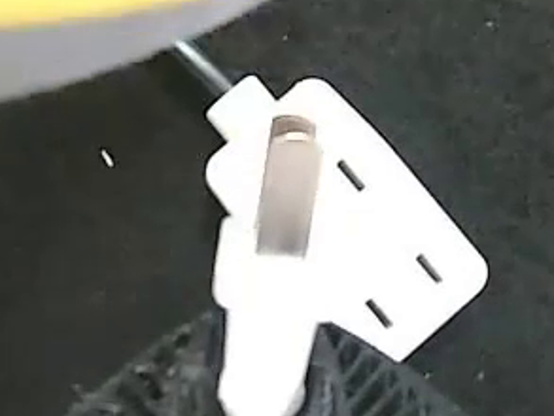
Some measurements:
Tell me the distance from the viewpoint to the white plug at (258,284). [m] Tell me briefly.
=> 0.120 m.
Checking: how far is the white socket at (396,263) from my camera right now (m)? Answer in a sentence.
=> It's about 0.161 m away.
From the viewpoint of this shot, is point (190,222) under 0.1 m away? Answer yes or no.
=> No.
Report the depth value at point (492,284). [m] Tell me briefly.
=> About 0.170 m from the camera.
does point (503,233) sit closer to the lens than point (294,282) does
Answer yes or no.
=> No.
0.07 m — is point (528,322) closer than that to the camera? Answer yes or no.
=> No.
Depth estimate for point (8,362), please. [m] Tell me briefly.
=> Roughly 0.168 m from the viewpoint.
